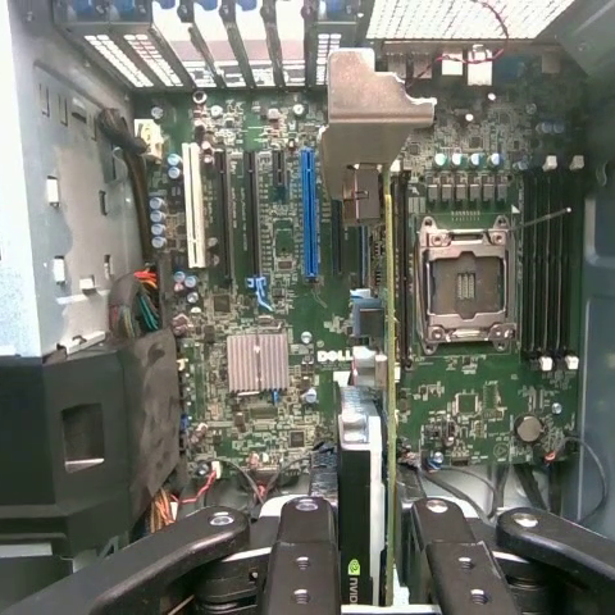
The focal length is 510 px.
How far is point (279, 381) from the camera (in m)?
0.374
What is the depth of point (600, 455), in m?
0.369
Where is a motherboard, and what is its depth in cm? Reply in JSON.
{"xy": [276, 295], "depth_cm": 37.2}
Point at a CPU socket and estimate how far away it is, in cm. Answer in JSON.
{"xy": [465, 268], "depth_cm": 37.6}
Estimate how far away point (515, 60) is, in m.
0.352
